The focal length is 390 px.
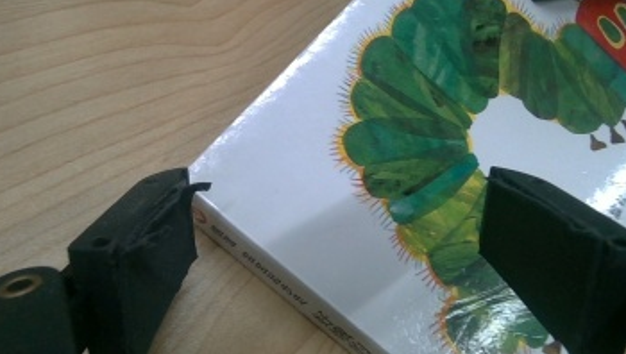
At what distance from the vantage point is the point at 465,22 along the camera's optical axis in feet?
0.50

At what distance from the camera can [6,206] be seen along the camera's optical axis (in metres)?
0.10

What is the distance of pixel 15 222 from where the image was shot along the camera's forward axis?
0.10 metres

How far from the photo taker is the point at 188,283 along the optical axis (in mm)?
109

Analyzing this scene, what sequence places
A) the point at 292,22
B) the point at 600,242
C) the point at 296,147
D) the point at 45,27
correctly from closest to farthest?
the point at 600,242 → the point at 296,147 → the point at 45,27 → the point at 292,22

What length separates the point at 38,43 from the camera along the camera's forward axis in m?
0.13

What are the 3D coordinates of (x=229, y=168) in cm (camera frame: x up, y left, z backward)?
(0.2, 2.1, -9.9)

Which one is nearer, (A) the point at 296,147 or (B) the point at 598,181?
(A) the point at 296,147

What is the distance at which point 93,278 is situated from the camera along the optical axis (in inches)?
2.38

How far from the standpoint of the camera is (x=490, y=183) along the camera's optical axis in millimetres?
90

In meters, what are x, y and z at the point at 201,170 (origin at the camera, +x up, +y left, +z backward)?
(0.002, 0.028, -0.097)

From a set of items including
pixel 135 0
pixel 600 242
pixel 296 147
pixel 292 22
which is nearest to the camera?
pixel 600 242

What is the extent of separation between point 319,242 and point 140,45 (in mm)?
105

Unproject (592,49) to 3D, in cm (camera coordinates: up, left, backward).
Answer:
(5.7, -12.5, -17.6)

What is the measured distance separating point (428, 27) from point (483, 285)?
9.1 cm

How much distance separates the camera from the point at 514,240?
83 mm

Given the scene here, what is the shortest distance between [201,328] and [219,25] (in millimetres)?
125

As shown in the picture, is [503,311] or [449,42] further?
[449,42]

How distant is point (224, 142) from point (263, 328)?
55mm

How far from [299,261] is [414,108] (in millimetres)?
63

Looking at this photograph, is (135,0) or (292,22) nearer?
(135,0)

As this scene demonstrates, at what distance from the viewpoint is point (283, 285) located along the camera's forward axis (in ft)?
0.34
